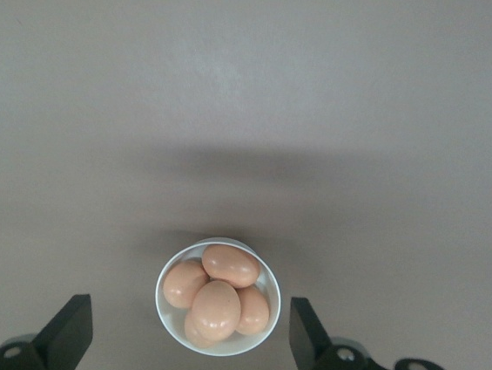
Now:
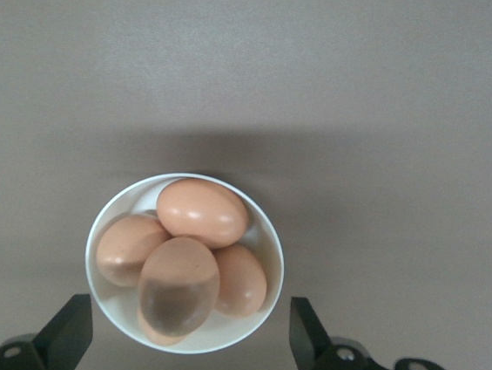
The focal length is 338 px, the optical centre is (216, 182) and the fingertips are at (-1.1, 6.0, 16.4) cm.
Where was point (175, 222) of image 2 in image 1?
[213, 269]
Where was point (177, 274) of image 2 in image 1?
[216, 306]
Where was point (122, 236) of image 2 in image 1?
[180, 276]
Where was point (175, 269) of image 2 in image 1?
[215, 302]
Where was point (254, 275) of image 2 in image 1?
[261, 307]
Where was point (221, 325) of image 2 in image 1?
[239, 338]
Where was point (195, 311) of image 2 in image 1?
[226, 328]
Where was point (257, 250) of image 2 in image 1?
[263, 290]
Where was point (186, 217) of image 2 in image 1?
[220, 268]
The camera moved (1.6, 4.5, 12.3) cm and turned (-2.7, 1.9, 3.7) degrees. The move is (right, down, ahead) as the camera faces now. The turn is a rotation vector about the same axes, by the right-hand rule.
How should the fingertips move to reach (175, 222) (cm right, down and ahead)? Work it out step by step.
Match in image 1: (213, 269)
Lens distortion: small
With the camera's turn undone = (213, 269) rotated by (2.7, -1.9, -3.7) degrees = (207, 253)
Parallax in x = 207 − 175 = 32 px
Pixels from centre = 207 − 216 = -9 px
Depth = (focal length × move right − pixels from centre × move ahead) ÷ parallax = (338 × 1.6 − (-9) × 12.3) ÷ 32 = (540.8 − (-110.7)) ÷ 32 = 651.5 ÷ 32 = 20.4 cm
Right of the camera = (x − centre x) × depth ÷ focal length = (175 − 216) × 20.4 ÷ 338 = -2.5 cm
Down from the camera = (y − centre y) × depth ÷ focal length = (222 − 182) × 20.4 ÷ 338 = 2.4 cm
Offset = (right, down, depth) − fingertips = (-2.5, 2.4, 20.4) − (-1.1, 6.0, 16.4) = (-1.4, -3.6, 4.0) cm
Between the fingers? no
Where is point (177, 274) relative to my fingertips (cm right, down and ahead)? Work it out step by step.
Match in image 1: (216, 306)
Lens distortion: small
With the camera's turn undone = (216, 306) rotated by (2.7, -1.9, -3.7) degrees = (212, 288)
Parallax in x = 212 − 177 = 35 px
Pixels from centre = 212 − 216 = -4 px
Depth = (focal length × move right − pixels from centre × move ahead) ÷ parallax = (338 × 1.6 − (-4) × 12.3) ÷ 35 = (540.8 − (-49.2)) ÷ 35 = 590 ÷ 35 = 16.9 cm
Right of the camera = (x − centre x) × depth ÷ focal length = (177 − 216) × 16.9 ÷ 338 = -1.9 cm
Down from the camera = (y − centre y) × depth ÷ focal length = (274 − 182) × 16.9 ÷ 338 = 4.6 cm
Offset = (right, down, depth) − fingertips = (-1.9, 4.6, 16.9) − (-1.1, 6.0, 16.4) = (-0.8, -1.4, 0.5) cm
Between the fingers? maybe
